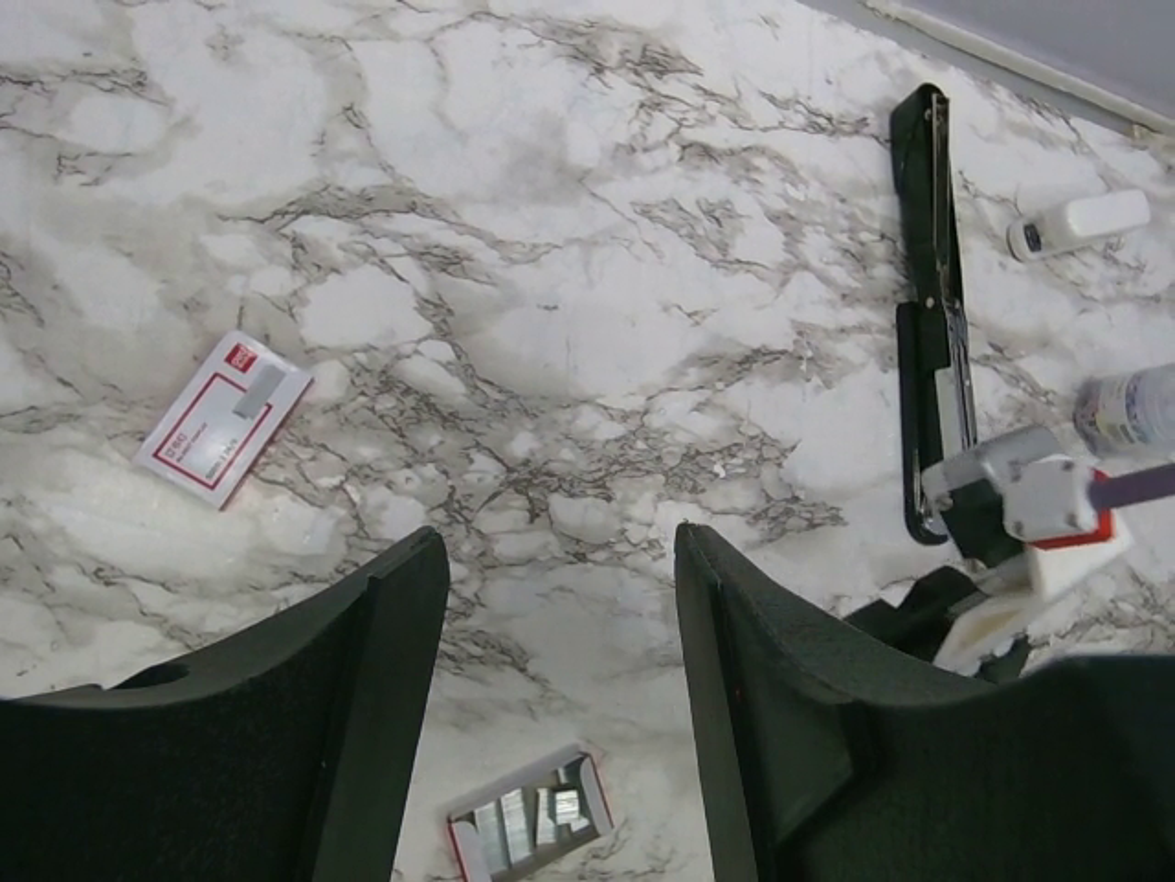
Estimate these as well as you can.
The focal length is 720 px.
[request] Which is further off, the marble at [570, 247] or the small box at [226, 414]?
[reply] the marble
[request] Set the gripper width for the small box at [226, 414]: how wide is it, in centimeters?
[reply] 3.8 centimeters
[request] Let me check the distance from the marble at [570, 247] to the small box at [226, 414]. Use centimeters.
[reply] 18.5 centimeters
